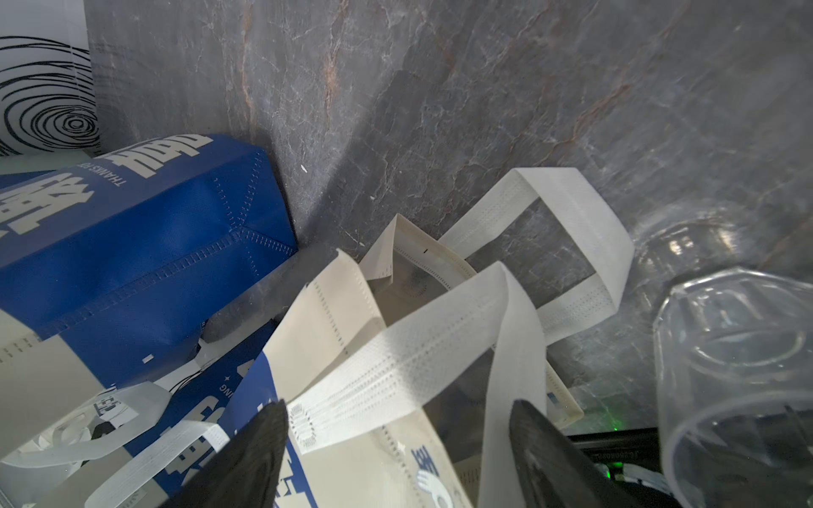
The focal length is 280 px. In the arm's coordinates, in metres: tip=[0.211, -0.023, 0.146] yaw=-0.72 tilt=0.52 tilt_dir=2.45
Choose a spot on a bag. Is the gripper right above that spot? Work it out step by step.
Bag: pixel (136, 237)
Going straight down, the gripper lands at: (400, 414)
Error right in the picture ≈ -0.228 m
Error up in the picture ≈ 0.002 m
Picture right, in the arm's axes = (cos(yaw), sin(yaw)) = (cos(-0.72), sin(-0.72)) = (0.752, -0.659)
Picture up, in the arm's axes = (-sin(yaw), cos(yaw)) = (0.659, 0.752)
Move = error right · picture right + error up · picture up = -0.228 · (0.752, -0.659) + 0.002 · (0.659, 0.752) = (-0.170, 0.152) m
Target = tip + move = (0.211, -0.023) + (-0.170, 0.152) = (0.041, 0.129) m
Length of the move = √((-0.170)² + 0.152²) = 0.228 m
Lined up (within 0.02 m)? 0.228 ≥ 0.02, so no
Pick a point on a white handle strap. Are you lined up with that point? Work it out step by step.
White handle strap: pixel (585, 305)
Going straight down, the gripper lands at: (400, 414)
Error right in the picture ≈ 0.061 m
Error up in the picture ≈ -0.029 m (measured parallel to the ground, though from here the point appears above the landing spot)
Picture right, in the arm's axes = (cos(yaw), sin(yaw)) = (cos(-0.72), sin(-0.72)) = (0.752, -0.659)
Picture up, in the arm's axes = (-sin(yaw), cos(yaw)) = (0.659, 0.752)
Move = error right · picture right + error up · picture up = 0.061 · (0.752, -0.659) + (-0.029) · (0.659, 0.752) = (0.027, -0.062) m
Target = tip + move = (0.211, -0.023) + (0.027, -0.062) = (0.238, -0.085) m
Length of the move = √(0.027² + (-0.062)²) = 0.068 m
Lined up (within 0.02 m)? 0.068 ≥ 0.02, so no
